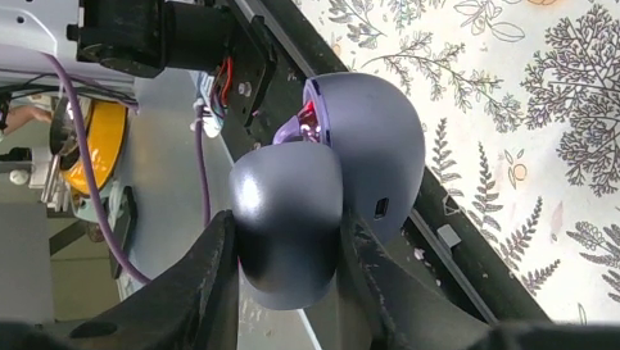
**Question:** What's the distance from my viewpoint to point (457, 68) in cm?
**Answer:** 29.5

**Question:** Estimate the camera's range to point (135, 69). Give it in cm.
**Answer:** 48.8

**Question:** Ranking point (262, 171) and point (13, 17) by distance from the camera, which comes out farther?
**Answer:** point (13, 17)

